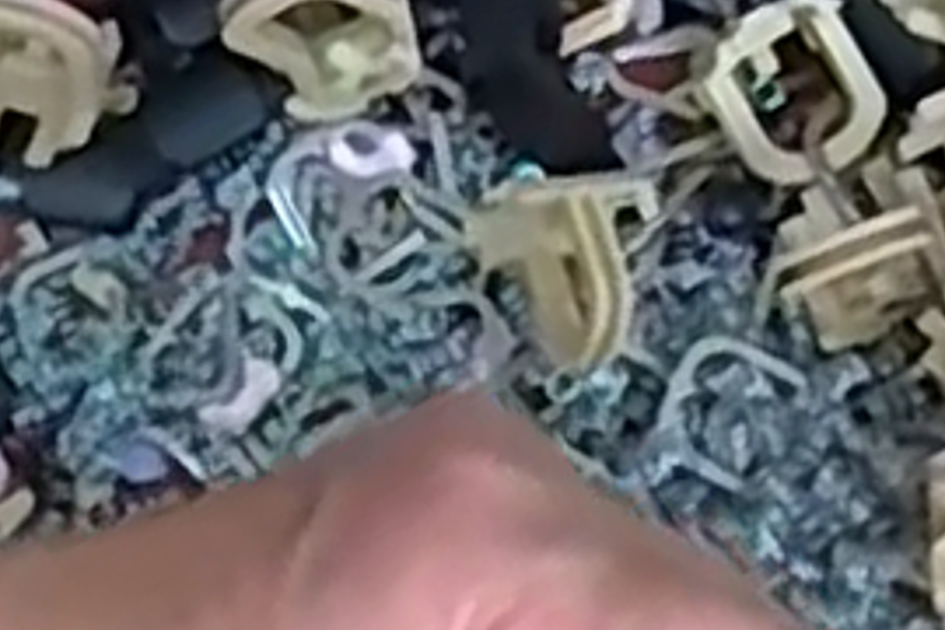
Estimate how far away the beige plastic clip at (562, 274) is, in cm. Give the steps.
Edges: (570, 176), (570, 376)
Actual span ≈ 2.6 cm
Apparent span = 376 − 176 = 200 px
Focal length ≈ 2200 px
Distance from the camera = focal length × actual span ÷ apparent span = 2200 × 2.6 ÷ 200 = 28.6 cm
